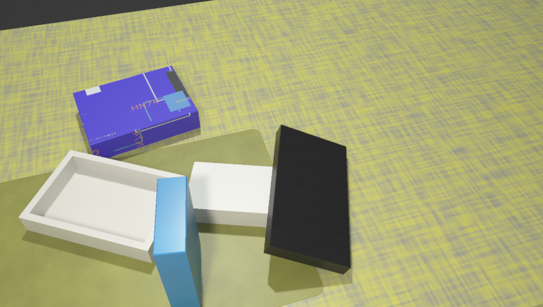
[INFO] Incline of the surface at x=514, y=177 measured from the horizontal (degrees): 0
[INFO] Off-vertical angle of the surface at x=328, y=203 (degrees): 69
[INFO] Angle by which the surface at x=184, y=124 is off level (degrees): 90
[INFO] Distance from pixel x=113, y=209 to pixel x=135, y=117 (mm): 111
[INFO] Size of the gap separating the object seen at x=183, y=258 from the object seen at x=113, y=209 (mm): 14
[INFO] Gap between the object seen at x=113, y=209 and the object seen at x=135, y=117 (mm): 7
